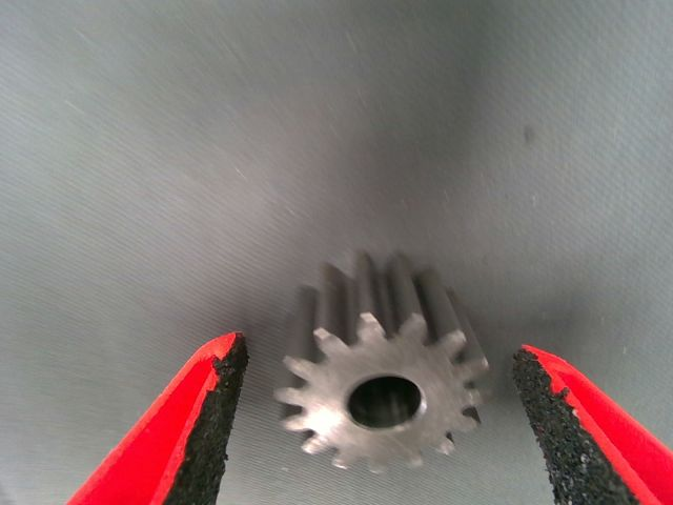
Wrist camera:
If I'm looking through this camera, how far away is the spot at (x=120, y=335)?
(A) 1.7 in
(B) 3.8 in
(B) 3.8 in
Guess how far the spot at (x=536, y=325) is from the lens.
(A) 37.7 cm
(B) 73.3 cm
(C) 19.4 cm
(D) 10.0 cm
(D) 10.0 cm
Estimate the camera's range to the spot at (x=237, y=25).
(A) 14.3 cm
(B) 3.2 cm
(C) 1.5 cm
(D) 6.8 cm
(D) 6.8 cm
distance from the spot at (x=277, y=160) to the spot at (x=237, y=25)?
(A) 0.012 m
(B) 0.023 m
(B) 0.023 m
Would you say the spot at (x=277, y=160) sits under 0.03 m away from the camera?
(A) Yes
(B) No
(B) No
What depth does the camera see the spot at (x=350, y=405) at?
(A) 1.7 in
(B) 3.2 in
(B) 3.2 in
